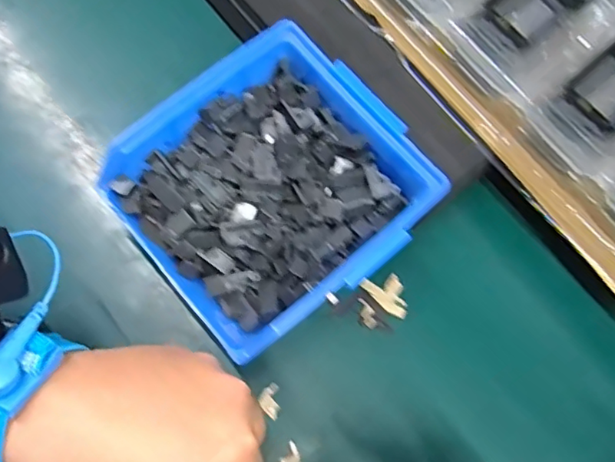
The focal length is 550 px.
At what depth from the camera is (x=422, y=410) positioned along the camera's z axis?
12.48 inches

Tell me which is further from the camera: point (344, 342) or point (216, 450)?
point (344, 342)

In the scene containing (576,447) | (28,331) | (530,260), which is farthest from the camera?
(530,260)

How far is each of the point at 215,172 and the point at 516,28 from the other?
0.181 metres

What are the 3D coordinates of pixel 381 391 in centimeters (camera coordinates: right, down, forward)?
(4.1, 9.1, 31.4)

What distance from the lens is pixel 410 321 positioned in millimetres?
325

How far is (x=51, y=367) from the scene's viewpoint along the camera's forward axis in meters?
0.197

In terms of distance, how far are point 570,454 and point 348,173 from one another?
0.192 meters

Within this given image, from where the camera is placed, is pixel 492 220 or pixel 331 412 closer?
pixel 331 412

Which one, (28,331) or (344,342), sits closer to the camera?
(28,331)

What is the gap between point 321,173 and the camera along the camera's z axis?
30.3 centimetres

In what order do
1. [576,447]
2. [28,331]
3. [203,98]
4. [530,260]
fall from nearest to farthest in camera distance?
[28,331]
[203,98]
[576,447]
[530,260]

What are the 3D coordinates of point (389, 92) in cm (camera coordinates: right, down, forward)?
(4.7, -8.1, 33.8)

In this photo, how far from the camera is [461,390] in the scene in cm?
32.4

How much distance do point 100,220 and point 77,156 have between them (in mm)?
45

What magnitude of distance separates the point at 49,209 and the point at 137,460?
0.573ft

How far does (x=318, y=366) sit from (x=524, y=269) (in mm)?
135

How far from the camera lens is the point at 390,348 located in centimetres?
32.0

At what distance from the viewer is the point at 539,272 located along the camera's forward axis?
1.120ft

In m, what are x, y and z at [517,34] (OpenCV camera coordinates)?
(0.112, -0.105, 0.319)

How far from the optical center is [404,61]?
335mm

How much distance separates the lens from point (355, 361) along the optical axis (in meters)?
0.313

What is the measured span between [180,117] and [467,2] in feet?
0.552
